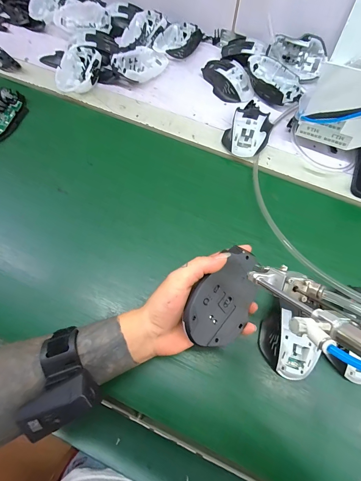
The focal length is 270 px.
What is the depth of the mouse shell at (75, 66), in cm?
52.5
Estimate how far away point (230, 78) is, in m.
0.513
